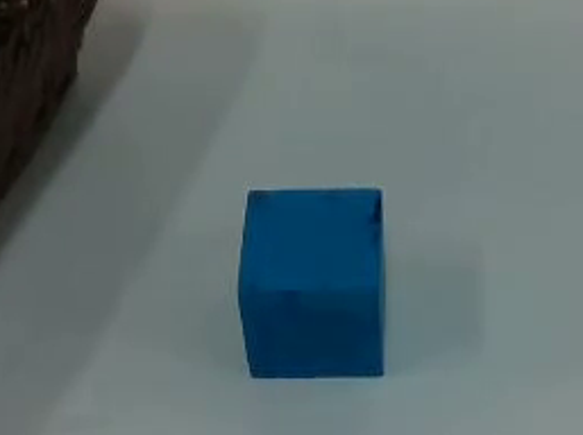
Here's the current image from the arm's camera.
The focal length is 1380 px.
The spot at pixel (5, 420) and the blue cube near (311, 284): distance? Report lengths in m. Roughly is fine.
0.12 m

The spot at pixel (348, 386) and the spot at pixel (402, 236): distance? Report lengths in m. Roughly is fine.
0.08 m

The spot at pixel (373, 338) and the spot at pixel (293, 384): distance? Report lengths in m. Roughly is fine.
0.04 m

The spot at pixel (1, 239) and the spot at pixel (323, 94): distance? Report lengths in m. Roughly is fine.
0.15 m

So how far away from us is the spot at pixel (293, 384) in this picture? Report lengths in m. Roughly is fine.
0.51 m

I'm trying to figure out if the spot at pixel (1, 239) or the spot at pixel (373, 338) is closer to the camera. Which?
the spot at pixel (373, 338)

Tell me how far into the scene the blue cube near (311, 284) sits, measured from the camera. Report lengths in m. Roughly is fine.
0.47 m

